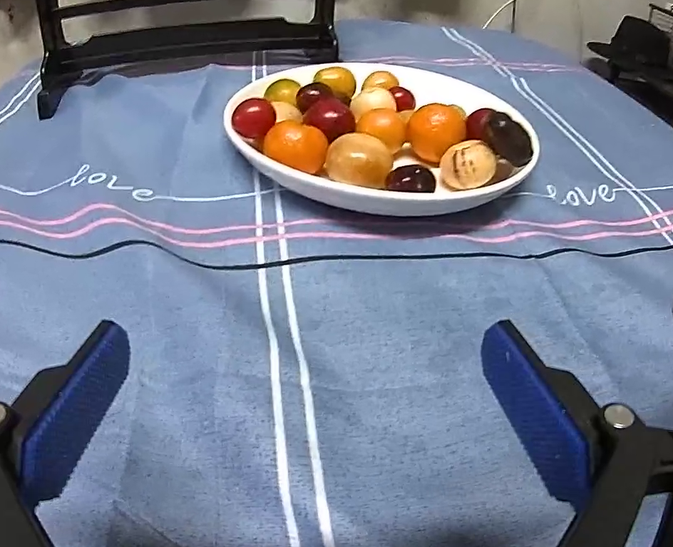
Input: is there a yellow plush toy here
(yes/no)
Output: No
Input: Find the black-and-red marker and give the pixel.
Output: I can't tell, because I don't see any black-and-red marker.
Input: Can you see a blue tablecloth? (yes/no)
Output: Yes
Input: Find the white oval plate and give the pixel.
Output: column 375, row 200
